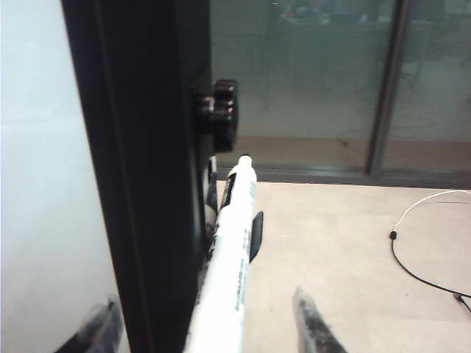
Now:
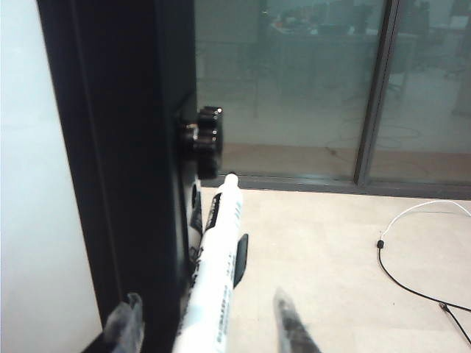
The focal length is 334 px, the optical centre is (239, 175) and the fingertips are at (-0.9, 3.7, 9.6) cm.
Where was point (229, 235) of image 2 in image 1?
[244, 212]
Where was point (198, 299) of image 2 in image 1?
[215, 271]
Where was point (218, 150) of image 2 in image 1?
[234, 122]
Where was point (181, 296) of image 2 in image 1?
[198, 271]
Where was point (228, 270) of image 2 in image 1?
[244, 244]
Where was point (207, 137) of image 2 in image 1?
[223, 109]
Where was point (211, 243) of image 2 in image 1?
[226, 219]
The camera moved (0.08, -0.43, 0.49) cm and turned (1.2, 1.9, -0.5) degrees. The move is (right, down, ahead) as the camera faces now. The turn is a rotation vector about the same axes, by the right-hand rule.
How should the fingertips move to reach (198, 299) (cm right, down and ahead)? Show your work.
In image 1: (215, 271)
Lens distortion: small
Corrected for the turn = (215, 271) rotated by (-1.2, -1.9, 0.5) degrees = (203, 279)
Disparity in y = 279 - 299 = -20 px
Pixels from centre = 279 - 175 = 104 px
Depth = (focal length * move down - pixels from centre * move ahead) / disparity = (334 * (-0.43) - 104 * 0.49) / (-20) = (-143.62 - 50.96) / (-20) = -194.58 / (-20) = 9.7 cm
Right of the camera = (x - centre x) * depth / focal length = (198 - 239) * 9.7 / 334 = -1.2 cm
Down from the camera = (y - centre y) * depth / focal length = (299 - 175) * 9.7 / 334 = 3.6 cm
From the fingertips = (right, down, depth) - fingertips = (-1.2, 3.6, 9.7) - (-0.9, 3.7, 9.6) = (-0.3, -0.1, 0.1) cm
Is that point where the fingertips would close? yes
